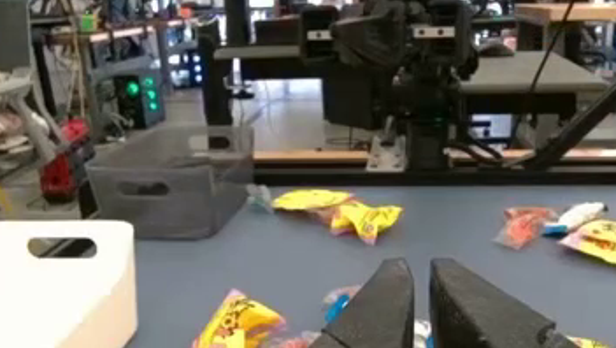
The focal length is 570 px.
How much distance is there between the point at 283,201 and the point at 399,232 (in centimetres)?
15.4

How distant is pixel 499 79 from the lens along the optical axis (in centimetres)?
110.6

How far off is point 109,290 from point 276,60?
0.805 meters

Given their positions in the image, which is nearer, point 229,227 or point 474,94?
point 229,227

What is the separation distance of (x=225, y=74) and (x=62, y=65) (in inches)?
116.45

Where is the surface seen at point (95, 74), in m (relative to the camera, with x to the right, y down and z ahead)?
(-1.351, -0.635, 3.839)

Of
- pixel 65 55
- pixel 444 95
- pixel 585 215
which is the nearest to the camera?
pixel 585 215

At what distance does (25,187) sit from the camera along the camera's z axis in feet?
10.071

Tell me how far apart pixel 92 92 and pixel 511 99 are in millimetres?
3265

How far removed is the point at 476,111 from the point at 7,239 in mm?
853

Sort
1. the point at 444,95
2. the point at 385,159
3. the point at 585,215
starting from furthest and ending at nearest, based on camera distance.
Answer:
the point at 385,159 → the point at 444,95 → the point at 585,215

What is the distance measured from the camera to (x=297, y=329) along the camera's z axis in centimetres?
43.6

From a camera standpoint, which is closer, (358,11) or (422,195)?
(358,11)

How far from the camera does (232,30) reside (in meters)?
1.190

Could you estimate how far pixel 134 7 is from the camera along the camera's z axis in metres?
4.600

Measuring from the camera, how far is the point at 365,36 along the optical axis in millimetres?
544

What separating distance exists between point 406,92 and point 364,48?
18.4 cm

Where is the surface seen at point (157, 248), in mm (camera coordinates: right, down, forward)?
(-153, 77, 602)

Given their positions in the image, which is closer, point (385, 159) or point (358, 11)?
point (358, 11)

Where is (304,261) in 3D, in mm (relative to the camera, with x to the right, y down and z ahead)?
(-2, 84, 550)

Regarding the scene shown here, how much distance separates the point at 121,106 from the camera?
4075mm

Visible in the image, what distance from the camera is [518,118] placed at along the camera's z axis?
1.086 metres

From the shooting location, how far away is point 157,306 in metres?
0.487
